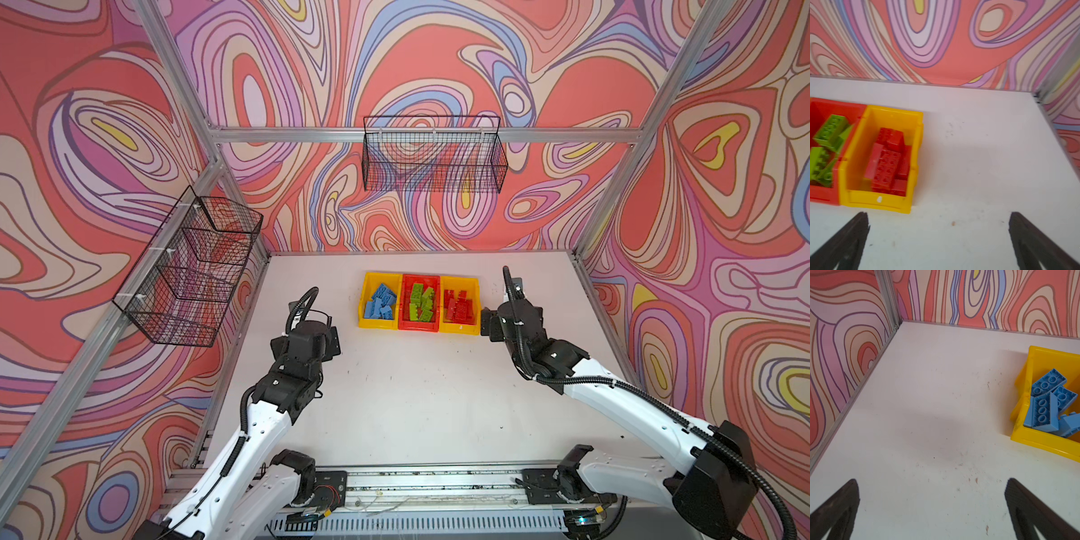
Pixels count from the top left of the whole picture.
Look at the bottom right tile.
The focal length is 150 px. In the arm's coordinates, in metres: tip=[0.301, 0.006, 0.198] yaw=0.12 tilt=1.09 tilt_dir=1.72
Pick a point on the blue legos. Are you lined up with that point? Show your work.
Blue legos: pixel (1049, 405)
Spot straight below the gripper: (937, 507)
Offset right in the picture: about 0.206 m
Offset up in the picture: about 0.138 m
Picture right, in the arm's axes = (cos(yaw), sin(yaw)) = (cos(0.12), sin(0.12)) = (0.993, 0.120)
Picture up, in the arm's axes = (-sin(yaw), cos(yaw)) = (-0.120, 0.993)
Move = offset right * picture right + offset up * picture up = 0.206 * (0.993, 0.120) + 0.138 * (-0.120, 0.993) = (0.188, 0.162) m
Target = tip + move = (0.301, 0.006) + (0.188, 0.162) = (0.489, 0.168) m
Distance to move = sqrt(0.188^2 + 0.162^2) = 0.248 m
Lined up (within 0.02 m)? 0.248 >= 0.02, so no
